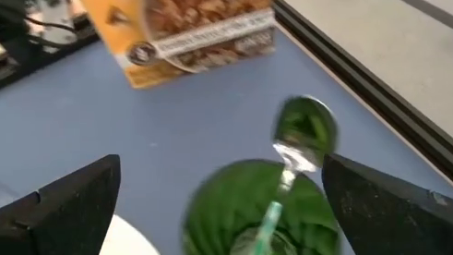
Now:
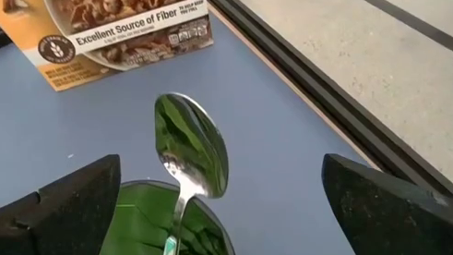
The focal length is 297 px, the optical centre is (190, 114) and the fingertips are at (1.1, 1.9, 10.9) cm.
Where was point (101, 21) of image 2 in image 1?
[181, 30]
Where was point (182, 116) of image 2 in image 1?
[314, 113]
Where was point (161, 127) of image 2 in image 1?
[293, 120]
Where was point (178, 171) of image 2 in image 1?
[292, 151]
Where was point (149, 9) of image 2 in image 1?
[223, 20]
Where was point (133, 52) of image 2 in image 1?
[204, 56]
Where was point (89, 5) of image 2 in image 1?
[173, 17]
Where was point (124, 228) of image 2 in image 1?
[226, 197]
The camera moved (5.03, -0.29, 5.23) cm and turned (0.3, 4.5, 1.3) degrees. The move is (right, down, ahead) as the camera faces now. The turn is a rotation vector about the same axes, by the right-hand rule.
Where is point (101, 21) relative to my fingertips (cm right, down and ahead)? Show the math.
Same point in image 1: (181, 30)
Lens distortion: small
With the camera's turn undone = (181, 30) rotated by (-0.3, -4.5, -1.3) degrees = (156, 32)
Disparity in x = 156 - 101 = 55 px
Pixels from centre = 156 - 190 = -34 px
Depth = (focal length × move right - pixels from centre × move ahead) / disparity = (297 × 5.03 - (-34) × 5.23) / 55 = (1493.91 - (-177.82)) / 55 = 1671.73 / 55 = 30.4 cm
Right of the camera = (x - centre x) × depth / focal length = (101 - 190) × 30.4 / 297 = -9.1 cm
Down from the camera = (y - centre y) × depth / focal length = (21 - 114) × 30.4 / 297 = -9.5 cm
Offset = (right, down, depth) - fingertips = (-9.1, -9.5, 30.4) - (1.1, 1.9, 10.9) = (-10.2, -11.4, 19.5) cm
If I closed now, would that point be between the fingertips? no
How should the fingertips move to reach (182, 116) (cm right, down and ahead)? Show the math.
Same point in image 1: (314, 113)
Lens distortion: small
With the camera's turn undone = (314, 113) rotated by (-0.3, -4.5, -1.3) degrees = (287, 112)
Disparity in x = 287 - 182 = 105 px
Pixels from centre = 287 - 190 = 97 px
Depth = (focal length × move right - pixels from centre × move ahead) / disparity = (297 × 5.03 - 97 × 5.23) / 105 = (1493.91 - 507.31) / 105 = 986.6 / 105 = 9.4 cm
Right of the camera = (x - centre x) × depth / focal length = (182 - 190) × 9.4 / 297 = -0.3 cm
Down from the camera = (y - centre y) × depth / focal length = (116 - 114) × 9.4 / 297 = 0.1 cm
Offset = (right, down, depth) - fingertips = (-0.3, 0.1, 9.4) - (1.1, 1.9, 10.9) = (-1.4, -1.8, -1.5) cm
If I closed now, would that point be between the fingertips? no
